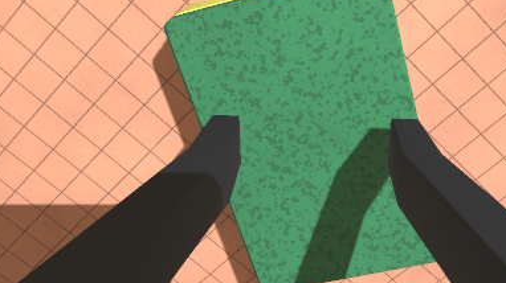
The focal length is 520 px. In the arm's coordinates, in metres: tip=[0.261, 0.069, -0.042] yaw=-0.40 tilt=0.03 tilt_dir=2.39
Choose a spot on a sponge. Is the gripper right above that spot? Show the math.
Sponge: pixel (307, 119)
Going straight down, the gripper lands at: (316, 126)
Gap right in the image ≈ -0.003 m
Gap up in the image ≈ 0.002 m
Image right, in the arm's axes = (cos(yaw), sin(yaw)) = (cos(-0.40), sin(-0.40)) = (0.921, -0.389)
Image up, in the arm's axes = (-sin(yaw), cos(yaw)) = (0.389, 0.921)
Move = gap right * image right + gap up * image up = -0.003 * (0.921, -0.389) + 0.002 * (0.389, 0.921) = (-0.002, 0.003) m
Target = tip + move = (0.261, 0.069) + (-0.002, 0.003) = (0.259, 0.072) m
Length of the move = sqrt((-0.002)^2 + 0.003^2) = 0.004 m
Lined up (within 0.02 m)? 0.004 < 0.02, so yes
